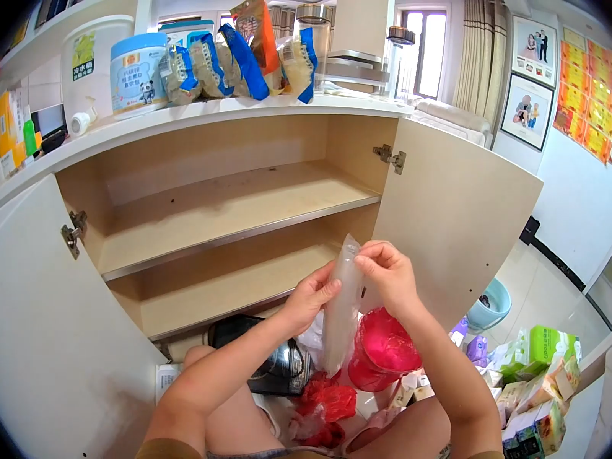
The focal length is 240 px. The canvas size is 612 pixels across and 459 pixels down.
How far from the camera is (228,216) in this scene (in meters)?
0.506

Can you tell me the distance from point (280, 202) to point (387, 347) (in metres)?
0.557

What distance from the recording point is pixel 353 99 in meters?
0.395

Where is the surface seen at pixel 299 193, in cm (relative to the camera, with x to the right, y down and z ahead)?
(-1.8, -9.5, 62.6)

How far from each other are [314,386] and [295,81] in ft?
2.675

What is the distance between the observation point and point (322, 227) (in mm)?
891

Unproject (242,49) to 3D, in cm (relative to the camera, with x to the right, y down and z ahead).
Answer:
(-9.0, -25.2, 25.0)

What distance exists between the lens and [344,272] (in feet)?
1.116

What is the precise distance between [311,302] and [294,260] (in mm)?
453

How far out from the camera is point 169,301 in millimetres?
581

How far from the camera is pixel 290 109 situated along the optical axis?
1.199ft

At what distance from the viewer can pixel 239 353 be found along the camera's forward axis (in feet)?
0.991

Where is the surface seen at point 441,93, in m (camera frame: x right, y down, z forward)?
(1.442, -1.486, 1.924)

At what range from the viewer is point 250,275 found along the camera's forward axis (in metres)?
0.710

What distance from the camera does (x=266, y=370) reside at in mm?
661

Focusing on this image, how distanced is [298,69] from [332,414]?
2.783 ft

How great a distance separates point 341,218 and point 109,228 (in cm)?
81.8

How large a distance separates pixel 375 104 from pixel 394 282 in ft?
1.155
